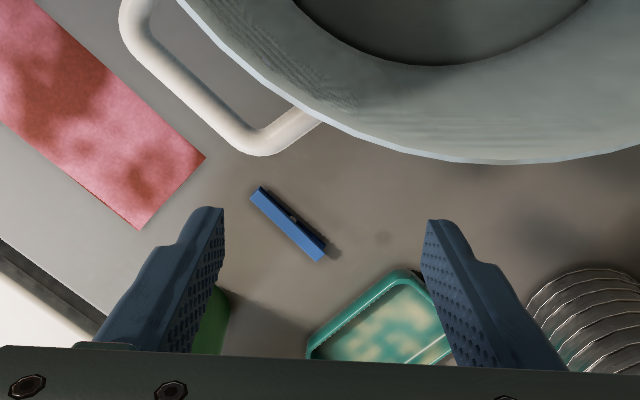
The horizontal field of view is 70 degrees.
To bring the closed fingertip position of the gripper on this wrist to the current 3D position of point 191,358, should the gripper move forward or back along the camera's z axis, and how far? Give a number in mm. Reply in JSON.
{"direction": "back", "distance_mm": 90}

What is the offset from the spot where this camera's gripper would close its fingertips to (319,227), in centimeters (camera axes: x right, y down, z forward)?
(-0.2, 0.8, 20.1)

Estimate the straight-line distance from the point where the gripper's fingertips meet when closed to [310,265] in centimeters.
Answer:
21.8

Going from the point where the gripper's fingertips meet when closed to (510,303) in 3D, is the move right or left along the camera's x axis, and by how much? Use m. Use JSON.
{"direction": "right", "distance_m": 0.047}

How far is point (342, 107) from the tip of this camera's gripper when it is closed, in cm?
4.8

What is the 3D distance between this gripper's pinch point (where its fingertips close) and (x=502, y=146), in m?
0.073

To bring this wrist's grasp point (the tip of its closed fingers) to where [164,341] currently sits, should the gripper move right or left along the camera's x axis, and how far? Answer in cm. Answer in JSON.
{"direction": "left", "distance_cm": 3.5}

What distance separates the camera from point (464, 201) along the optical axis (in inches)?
13.78

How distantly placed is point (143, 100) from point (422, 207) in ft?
0.734

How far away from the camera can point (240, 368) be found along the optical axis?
7.2 cm

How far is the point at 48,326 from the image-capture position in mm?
414

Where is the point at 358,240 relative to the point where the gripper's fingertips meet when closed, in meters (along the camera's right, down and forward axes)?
(0.029, 0.019, 0.203)

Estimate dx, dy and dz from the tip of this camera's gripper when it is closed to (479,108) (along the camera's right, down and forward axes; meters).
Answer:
(0.070, -0.055, 0.042)

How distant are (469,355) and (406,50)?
21.4cm

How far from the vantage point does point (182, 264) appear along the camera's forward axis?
0.398 ft

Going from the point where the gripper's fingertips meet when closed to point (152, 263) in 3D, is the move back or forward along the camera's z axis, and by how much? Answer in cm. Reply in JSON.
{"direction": "back", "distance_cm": 4.2}

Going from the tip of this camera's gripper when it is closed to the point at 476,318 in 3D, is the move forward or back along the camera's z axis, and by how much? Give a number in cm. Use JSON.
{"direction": "back", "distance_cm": 5.3}

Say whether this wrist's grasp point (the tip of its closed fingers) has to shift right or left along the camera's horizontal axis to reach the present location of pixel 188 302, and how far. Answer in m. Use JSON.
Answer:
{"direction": "left", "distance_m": 0.035}

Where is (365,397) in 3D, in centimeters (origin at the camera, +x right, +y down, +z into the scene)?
(0.7, 3.0, 6.8)

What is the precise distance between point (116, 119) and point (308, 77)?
21.7 centimetres
